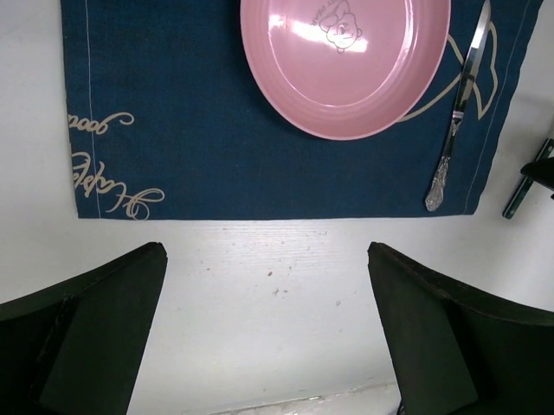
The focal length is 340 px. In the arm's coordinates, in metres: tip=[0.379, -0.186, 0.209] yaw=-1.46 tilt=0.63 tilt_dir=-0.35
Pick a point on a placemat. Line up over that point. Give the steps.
Placemat: pixel (177, 137)
Spot straight below the gripper: (211, 167)
Gap right in the picture ≈ -0.028 m
Gap up in the picture ≈ 0.029 m
Picture right, in the arm's axes = (cos(yaw), sin(yaw)) = (cos(-1.46), sin(-1.46)) = (0.111, -0.994)
Picture up, in the arm's axes = (-sin(yaw), cos(yaw)) = (0.994, 0.111)
Move = gap right × picture right + gap up × picture up = -0.028 × (0.111, -0.994) + 0.029 × (0.994, 0.111) = (0.026, 0.031) m
Target = tip + move = (0.379, -0.186) + (0.026, 0.031) = (0.405, -0.155) m
Distance to move = √(0.026² + 0.031²) = 0.040 m
Lined up already (within 0.02 m)? 0.040 ≥ 0.02, so no
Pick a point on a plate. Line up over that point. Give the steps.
Plate: pixel (343, 67)
Spot straight below the gripper: (211, 167)
Gap right in the picture ≈ 0.129 m
Gap up in the picture ≈ 0.090 m
Picture right, in the arm's axes = (cos(yaw), sin(yaw)) = (cos(-1.46), sin(-1.46)) = (0.111, -0.994)
Picture up, in the arm's axes = (-sin(yaw), cos(yaw)) = (0.994, 0.111)
Move = gap right × picture right + gap up × picture up = 0.129 × (0.111, -0.994) + 0.090 × (0.994, 0.111) = (0.104, -0.118) m
Target = tip + move = (0.379, -0.186) + (0.104, -0.118) = (0.483, -0.304) m
Distance to move = √(0.104² + (-0.118)²) = 0.157 m
Lined up already (within 0.02 m)? 0.157 ≥ 0.02, so no
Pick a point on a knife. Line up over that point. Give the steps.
Knife: pixel (434, 201)
Spot straight below the gripper: (211, 167)
Gap right in the picture ≈ 0.267 m
Gap up in the picture ≈ -0.059 m
Picture right, in the arm's axes = (cos(yaw), sin(yaw)) = (cos(-1.46), sin(-1.46)) = (0.111, -0.994)
Picture up, in the arm's axes = (-sin(yaw), cos(yaw)) = (0.994, 0.111)
Move = gap right × picture right + gap up × picture up = 0.267 × (0.111, -0.994) + (-0.059) × (0.994, 0.111) = (-0.029, -0.272) m
Target = tip + move = (0.379, -0.186) + (-0.029, -0.272) = (0.350, -0.458) m
Distance to move = √((-0.029)² + (-0.272)²) = 0.274 m
Lined up already (within 0.02 m)? 0.274 ≥ 0.02, so no
